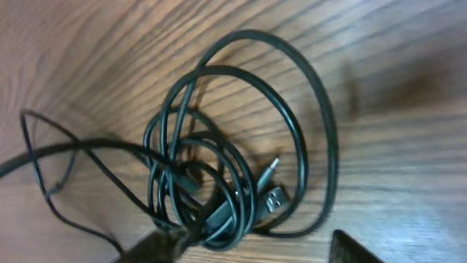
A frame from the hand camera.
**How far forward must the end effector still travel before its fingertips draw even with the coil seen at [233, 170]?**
Counting only the direction the gripper points, the coil seen at [233, 170] is ahead of the jaw tips by 7.2 cm.

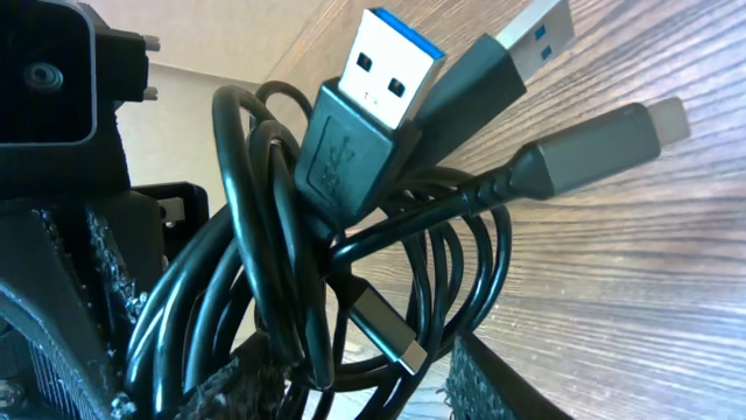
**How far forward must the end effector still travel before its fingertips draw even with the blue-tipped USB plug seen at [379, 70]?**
Counting only the direction the gripper points, the blue-tipped USB plug seen at [379, 70] is ahead of the jaw tips by 0.7 cm.

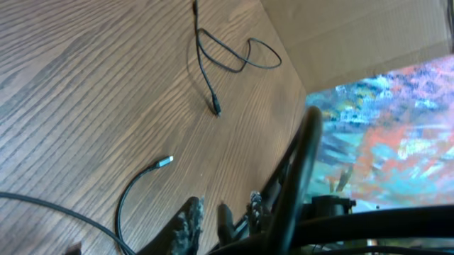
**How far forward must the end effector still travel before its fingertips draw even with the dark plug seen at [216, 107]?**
Counting only the direction the gripper points, the dark plug seen at [216, 107] is ahead of the jaw tips by 33.8 cm.

